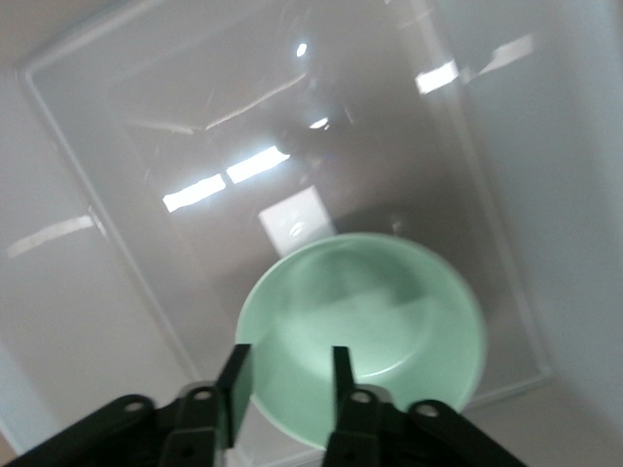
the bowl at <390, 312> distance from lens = 22.6 cm
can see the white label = 1
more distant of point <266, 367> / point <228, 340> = Point <228, 340>
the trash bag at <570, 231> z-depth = Can't see any trash bag
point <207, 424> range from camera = 9.9 cm
